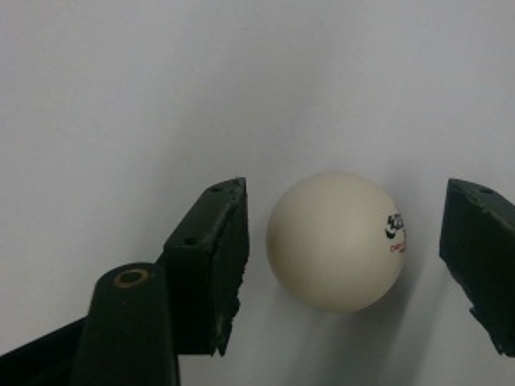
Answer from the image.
width of the white ball at (x=334, y=230) (inches):
1.5
